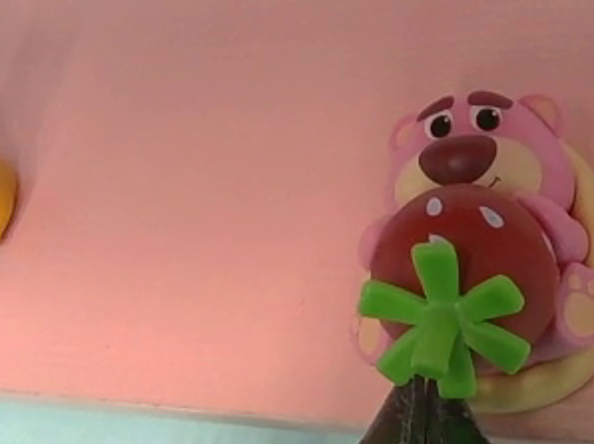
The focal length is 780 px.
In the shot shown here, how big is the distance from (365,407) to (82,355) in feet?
0.261

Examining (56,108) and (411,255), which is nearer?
(411,255)

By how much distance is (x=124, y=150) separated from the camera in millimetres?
230

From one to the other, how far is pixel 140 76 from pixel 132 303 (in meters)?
0.071

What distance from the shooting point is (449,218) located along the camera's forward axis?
0.401 ft

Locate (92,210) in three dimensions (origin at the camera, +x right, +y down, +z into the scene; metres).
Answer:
(-0.054, -0.003, 0.226)

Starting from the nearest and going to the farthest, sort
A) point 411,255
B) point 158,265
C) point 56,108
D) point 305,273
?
1. point 411,255
2. point 305,273
3. point 158,265
4. point 56,108

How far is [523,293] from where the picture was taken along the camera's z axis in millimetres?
118

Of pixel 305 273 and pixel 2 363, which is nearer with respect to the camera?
pixel 305 273

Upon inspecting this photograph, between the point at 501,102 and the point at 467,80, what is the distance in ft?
0.159

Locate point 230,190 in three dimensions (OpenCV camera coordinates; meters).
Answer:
(-0.016, -0.008, 0.208)

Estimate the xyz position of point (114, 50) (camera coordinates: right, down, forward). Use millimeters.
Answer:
(-53, -50, 250)

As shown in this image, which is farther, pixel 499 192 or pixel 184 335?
pixel 184 335

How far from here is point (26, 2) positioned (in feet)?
0.916

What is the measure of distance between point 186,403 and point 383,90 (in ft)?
0.297

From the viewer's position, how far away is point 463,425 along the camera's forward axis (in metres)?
0.111

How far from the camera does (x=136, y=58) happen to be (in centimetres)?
24.5

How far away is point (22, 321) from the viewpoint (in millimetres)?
220

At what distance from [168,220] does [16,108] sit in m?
0.076

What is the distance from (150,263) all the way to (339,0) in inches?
3.42

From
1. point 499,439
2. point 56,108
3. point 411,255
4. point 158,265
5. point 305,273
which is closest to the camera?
point 411,255

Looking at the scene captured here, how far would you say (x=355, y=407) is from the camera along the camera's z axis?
0.167m

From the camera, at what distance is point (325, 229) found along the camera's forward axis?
190mm
